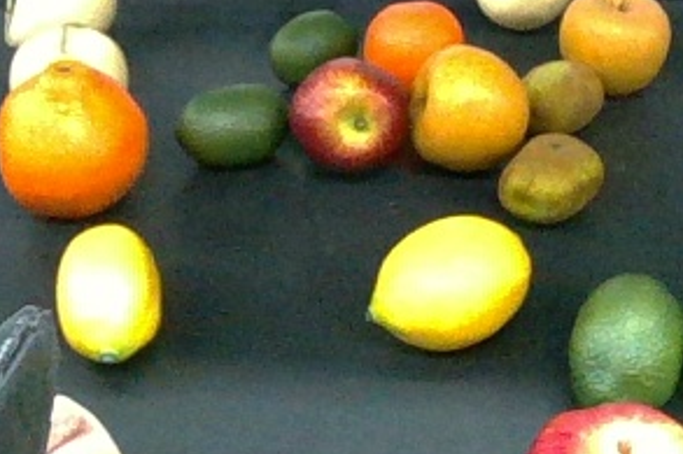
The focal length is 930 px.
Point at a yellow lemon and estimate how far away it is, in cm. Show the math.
Pixel: (453, 282)
Opposite edges: (411, 343), (493, 221)
Size in pixels = √((493 - 411)² + (343 - 221)²) = 147 px
Physical size ≈ 8.5 cm
Depth = focal length × physical size / size in pixels = 930 × 8.5 / 147 = 53.8 cm
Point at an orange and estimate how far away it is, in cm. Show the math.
Pixel: (68, 126)
Opposite edges: (6, 184), (134, 99)
Size in pixels = √((134 - 6)² + (184 - 99)²) = 154 px
Physical size ≈ 9.8 cm
Depth = focal length × physical size / size in pixels = 930 × 9.8 / 154 = 59.2 cm
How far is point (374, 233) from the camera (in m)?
0.61
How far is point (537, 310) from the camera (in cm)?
54.0
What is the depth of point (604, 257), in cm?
58.4
